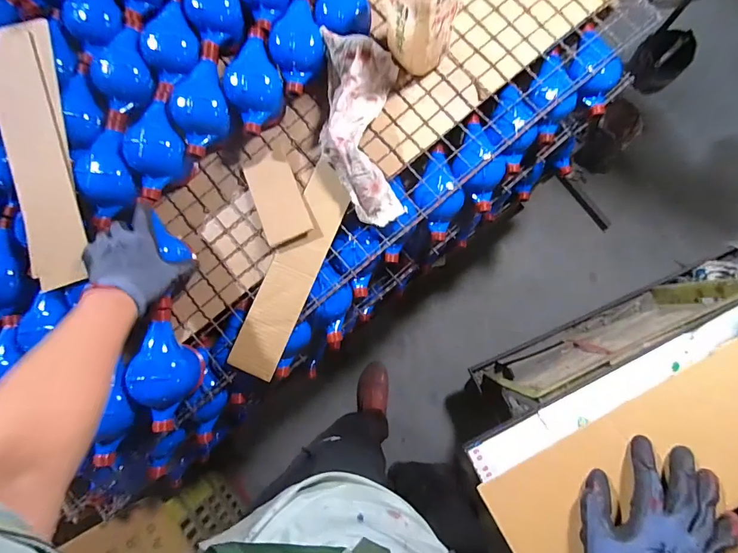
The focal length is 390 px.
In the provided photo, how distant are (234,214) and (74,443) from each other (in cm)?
38.0

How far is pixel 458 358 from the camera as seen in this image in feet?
4.14

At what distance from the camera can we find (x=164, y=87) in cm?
58.5

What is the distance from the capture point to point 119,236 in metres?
0.51

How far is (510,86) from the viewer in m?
0.62

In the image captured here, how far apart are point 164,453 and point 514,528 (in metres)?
0.53

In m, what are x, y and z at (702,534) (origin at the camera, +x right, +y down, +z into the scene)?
(0.319, 0.247, 0.369)

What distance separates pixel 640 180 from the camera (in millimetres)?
1274

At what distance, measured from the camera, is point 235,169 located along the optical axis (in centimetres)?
62.5

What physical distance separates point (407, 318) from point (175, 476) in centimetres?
74.4

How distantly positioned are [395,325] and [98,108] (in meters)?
0.92

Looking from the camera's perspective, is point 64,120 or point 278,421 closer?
point 64,120

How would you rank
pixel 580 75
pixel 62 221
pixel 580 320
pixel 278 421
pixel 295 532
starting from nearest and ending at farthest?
pixel 295 532, pixel 62 221, pixel 580 75, pixel 580 320, pixel 278 421

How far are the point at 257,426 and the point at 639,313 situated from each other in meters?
1.09

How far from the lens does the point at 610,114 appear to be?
1.19 m

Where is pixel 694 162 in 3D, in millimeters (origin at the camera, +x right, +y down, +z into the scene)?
(1129, -396, 1339)

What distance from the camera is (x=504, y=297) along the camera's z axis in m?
1.25

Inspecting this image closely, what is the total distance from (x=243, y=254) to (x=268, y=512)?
0.36 metres

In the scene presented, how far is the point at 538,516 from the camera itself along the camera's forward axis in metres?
0.43

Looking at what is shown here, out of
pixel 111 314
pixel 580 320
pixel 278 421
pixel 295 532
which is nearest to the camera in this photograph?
pixel 295 532

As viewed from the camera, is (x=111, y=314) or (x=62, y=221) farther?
(x=62, y=221)

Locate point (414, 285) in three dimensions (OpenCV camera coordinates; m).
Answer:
(0.146, 0.030, 1.245)
